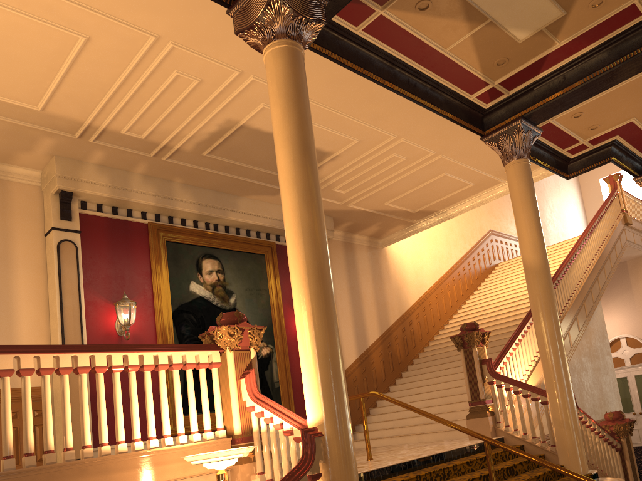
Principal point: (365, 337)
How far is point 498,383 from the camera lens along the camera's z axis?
318 inches

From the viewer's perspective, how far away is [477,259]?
54.3 feet

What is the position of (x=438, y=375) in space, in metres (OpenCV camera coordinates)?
(1.64, 0.83, 11.90)

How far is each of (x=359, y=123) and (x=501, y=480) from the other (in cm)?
533

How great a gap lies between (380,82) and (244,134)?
2.35m

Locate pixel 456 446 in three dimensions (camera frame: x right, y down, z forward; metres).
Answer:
(1.28, 1.48, 7.42)

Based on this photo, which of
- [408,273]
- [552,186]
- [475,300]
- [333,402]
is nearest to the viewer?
[333,402]

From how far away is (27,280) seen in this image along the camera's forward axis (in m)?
7.60

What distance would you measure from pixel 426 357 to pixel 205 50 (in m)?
8.63

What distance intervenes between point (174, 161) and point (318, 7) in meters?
4.13

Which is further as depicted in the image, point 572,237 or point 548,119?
point 572,237

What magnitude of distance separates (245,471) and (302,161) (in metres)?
2.77

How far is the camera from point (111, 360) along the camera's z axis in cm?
444

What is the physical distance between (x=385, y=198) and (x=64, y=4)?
6.61 m

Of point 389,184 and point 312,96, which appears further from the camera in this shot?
point 389,184

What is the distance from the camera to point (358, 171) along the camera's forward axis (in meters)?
9.49

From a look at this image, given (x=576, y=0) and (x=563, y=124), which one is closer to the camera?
(x=576, y=0)

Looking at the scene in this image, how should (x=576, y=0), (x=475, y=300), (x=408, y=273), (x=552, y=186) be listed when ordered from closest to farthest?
(x=576, y=0) < (x=408, y=273) < (x=475, y=300) < (x=552, y=186)

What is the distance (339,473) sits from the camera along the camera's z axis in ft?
13.7

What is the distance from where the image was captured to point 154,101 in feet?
22.1

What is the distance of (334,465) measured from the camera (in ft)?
13.7

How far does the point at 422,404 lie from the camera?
35.8 ft

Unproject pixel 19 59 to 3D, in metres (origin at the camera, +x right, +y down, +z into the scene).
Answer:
(-3.65, -2.92, 5.71)
